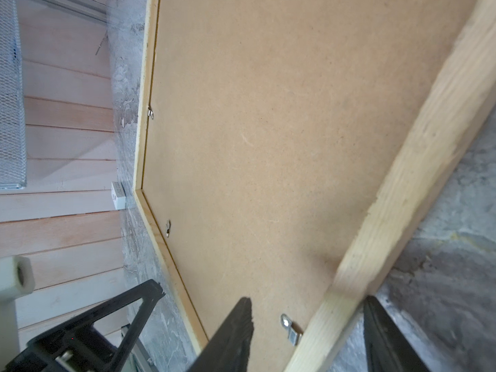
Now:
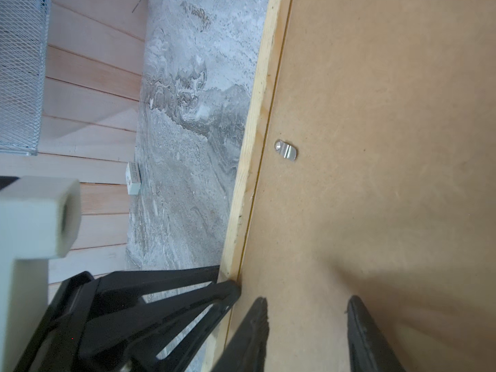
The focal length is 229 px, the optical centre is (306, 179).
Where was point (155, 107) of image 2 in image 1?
[126, 123]
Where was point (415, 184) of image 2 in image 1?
[261, 42]
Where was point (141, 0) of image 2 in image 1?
[102, 44]
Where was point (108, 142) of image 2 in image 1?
[92, 173]
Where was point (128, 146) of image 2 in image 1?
[111, 174]
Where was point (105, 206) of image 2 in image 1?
[98, 234]
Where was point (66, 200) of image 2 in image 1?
moved
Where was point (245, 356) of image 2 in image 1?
on the gripper
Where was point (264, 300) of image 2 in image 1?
on the gripper
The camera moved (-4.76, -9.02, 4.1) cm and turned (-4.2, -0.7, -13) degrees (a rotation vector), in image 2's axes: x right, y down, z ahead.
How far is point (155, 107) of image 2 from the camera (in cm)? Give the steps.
Same point in image 1: (126, 123)
Lens distortion: small
Without the rotation = (126, 123) rotated by (4.2, 0.7, 13) degrees = (145, 66)
Disparity in y = 66 − 107 = -41 px
Pixels from centre = 66 − 179 = -113 px
Depth = (focal length × move down − pixels from centre × move ahead) ÷ disparity = (229 × (-9.02) − (-113) × 4.1) ÷ (-41) = (-2065.58 − (-463.3)) ÷ (-41) = -1602.28 ÷ (-41) = 39.1 cm
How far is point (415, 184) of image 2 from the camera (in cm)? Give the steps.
Same point in image 1: (261, 42)
Lens distortion: small, but non-square pixels can throw off triangulation
Depth by eye ≈ 8.7 cm
